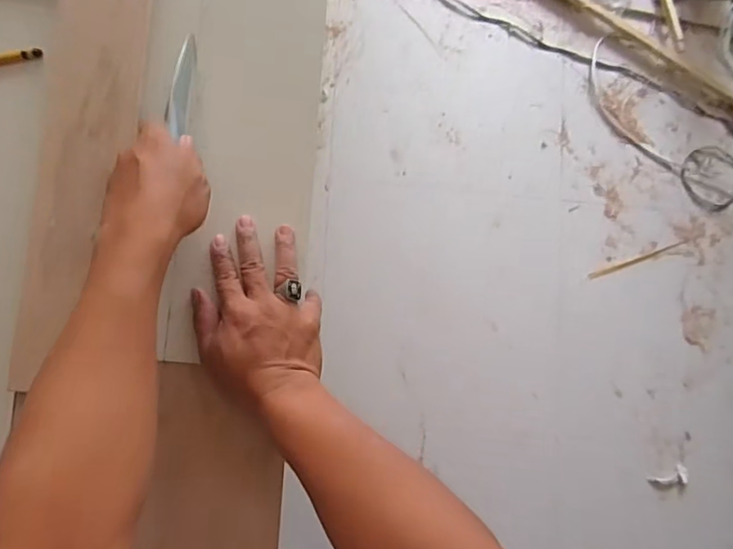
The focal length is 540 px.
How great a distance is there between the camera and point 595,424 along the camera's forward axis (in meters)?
1.35

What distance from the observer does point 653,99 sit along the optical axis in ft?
4.95

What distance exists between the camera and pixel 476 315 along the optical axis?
133.1 centimetres

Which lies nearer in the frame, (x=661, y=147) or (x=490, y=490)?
(x=490, y=490)

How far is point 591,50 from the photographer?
1504 millimetres

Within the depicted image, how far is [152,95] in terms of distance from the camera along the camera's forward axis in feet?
1.64

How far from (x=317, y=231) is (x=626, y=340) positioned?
823mm

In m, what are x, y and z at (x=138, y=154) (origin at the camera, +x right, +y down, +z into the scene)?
(-0.172, -0.089, 0.399)

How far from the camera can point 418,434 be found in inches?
49.07

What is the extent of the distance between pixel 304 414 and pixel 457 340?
965 millimetres

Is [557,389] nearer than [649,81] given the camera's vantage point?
Yes

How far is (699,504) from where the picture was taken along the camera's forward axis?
133.3 centimetres

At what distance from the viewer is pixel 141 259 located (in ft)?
1.17

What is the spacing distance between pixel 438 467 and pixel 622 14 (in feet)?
4.23

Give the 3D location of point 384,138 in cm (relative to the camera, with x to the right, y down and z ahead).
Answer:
(3.9, -33.6, 138.1)

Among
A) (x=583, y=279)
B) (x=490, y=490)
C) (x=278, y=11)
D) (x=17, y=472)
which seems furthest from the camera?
(x=583, y=279)

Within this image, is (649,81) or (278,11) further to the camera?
(649,81)

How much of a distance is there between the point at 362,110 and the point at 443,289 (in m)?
0.49

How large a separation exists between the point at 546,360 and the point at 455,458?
0.34 meters

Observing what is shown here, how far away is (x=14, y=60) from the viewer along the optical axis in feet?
1.60

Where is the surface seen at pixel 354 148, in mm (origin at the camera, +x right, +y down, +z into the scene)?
(-34, -309, 1360)

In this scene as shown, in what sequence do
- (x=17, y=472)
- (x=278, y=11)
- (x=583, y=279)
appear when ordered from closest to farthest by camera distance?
1. (x=17, y=472)
2. (x=278, y=11)
3. (x=583, y=279)

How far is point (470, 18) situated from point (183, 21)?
3.693 feet
